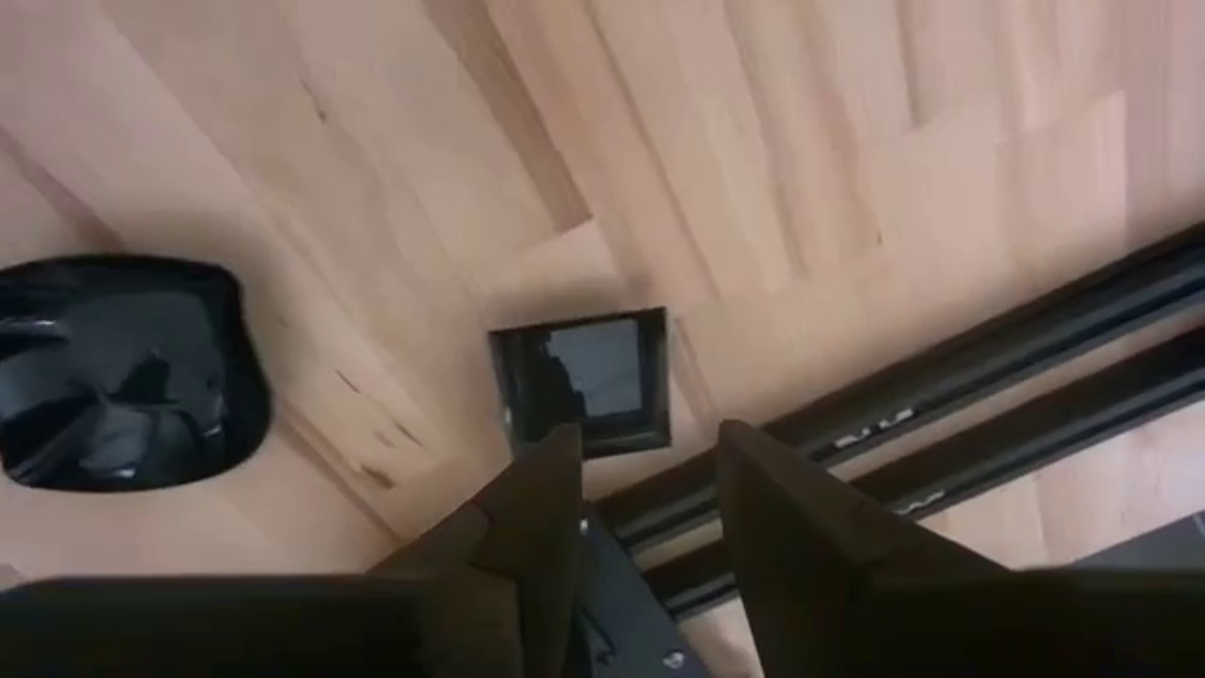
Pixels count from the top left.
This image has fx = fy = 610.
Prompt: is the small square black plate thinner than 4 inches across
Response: yes

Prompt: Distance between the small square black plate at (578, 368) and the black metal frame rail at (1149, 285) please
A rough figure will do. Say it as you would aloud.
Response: nine inches

